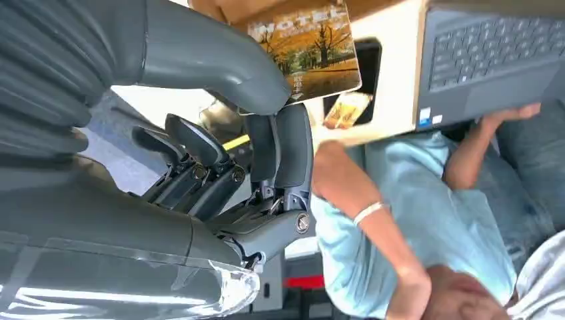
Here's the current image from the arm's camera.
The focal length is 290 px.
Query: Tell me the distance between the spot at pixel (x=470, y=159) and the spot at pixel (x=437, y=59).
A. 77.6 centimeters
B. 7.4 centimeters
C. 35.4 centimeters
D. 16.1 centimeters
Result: C
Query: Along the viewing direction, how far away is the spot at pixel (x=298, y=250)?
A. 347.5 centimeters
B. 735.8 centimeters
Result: A
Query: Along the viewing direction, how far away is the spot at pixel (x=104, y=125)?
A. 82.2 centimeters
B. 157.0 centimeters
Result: B
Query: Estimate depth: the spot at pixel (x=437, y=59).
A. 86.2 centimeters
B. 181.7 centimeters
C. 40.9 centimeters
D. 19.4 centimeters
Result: C
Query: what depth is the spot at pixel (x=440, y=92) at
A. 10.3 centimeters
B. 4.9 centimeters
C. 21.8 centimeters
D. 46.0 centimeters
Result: D
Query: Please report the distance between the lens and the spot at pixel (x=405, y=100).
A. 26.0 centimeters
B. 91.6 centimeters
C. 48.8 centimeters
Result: C
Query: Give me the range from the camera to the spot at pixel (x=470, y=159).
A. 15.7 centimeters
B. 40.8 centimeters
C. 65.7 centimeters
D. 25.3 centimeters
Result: C
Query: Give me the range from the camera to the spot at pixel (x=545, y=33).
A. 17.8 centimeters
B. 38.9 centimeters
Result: B
